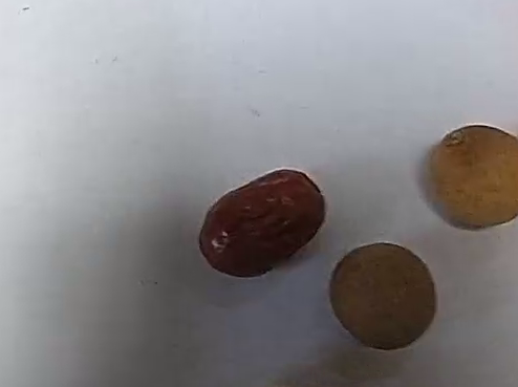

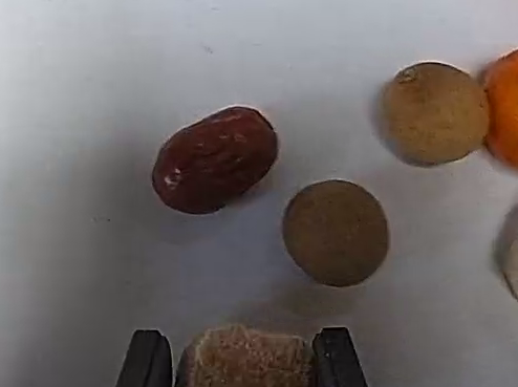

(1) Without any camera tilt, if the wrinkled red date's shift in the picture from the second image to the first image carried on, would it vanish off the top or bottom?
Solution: bottom
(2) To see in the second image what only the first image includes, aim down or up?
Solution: up
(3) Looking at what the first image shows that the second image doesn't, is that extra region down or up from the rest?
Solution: up
